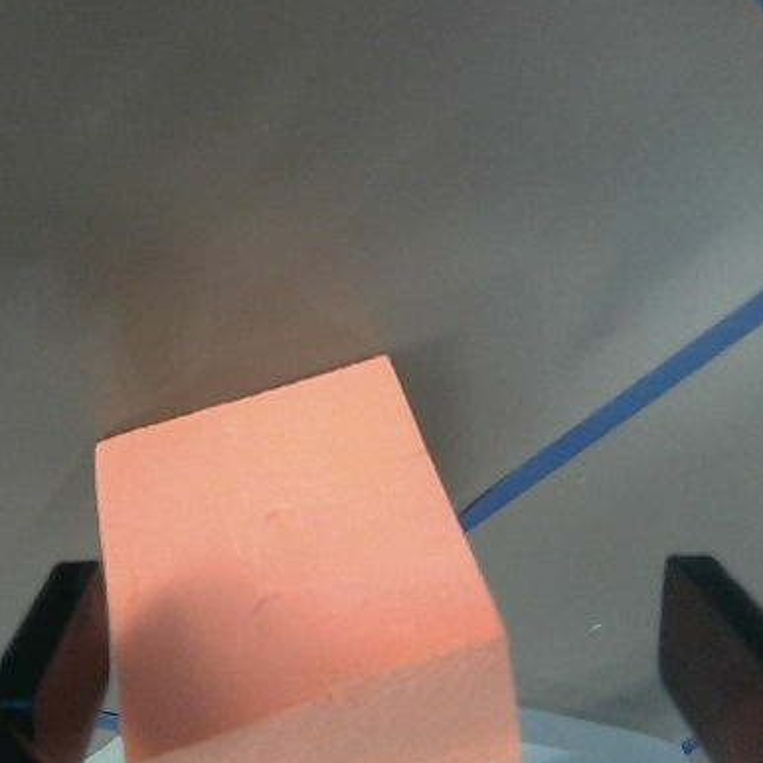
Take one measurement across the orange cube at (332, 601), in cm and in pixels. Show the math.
True span ≈ 5.9 cm
Opposite edges: (119, 666), (473, 559)
Span in the image = √((473 - 119)² + (666 - 559)²) = 370 px
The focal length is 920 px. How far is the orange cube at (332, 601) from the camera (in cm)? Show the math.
Distance = focal length · true span / span in the image = 920 · 5.9 / 370 = 14.7 cm
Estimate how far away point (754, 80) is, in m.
0.155
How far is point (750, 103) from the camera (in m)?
0.159
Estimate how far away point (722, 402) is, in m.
0.223
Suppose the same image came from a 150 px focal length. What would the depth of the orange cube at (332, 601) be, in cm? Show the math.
Distance = focal length · true span / span in the image = 150 · 5.9 / 370 = 2.4 cm
